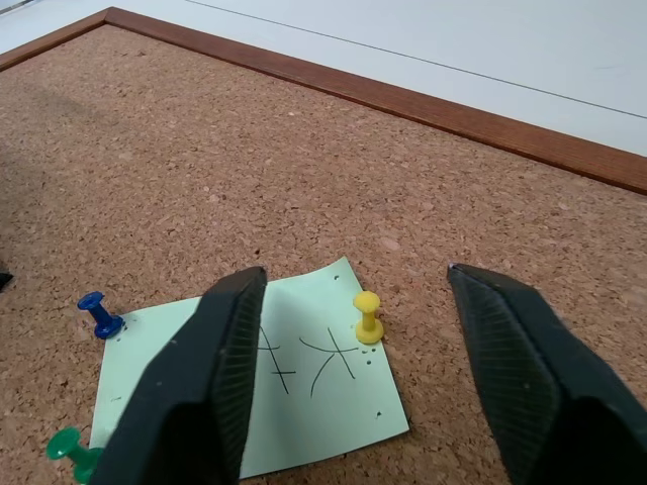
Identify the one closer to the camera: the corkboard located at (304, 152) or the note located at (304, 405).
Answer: the note
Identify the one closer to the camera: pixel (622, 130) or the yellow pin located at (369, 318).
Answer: the yellow pin located at (369, 318)
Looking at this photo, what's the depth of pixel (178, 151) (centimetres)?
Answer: 16.5 centimetres
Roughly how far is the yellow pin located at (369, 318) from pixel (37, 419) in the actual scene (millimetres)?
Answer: 87 millimetres
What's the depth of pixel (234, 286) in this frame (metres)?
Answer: 0.092 metres
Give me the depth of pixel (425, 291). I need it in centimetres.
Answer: 11.2 centimetres
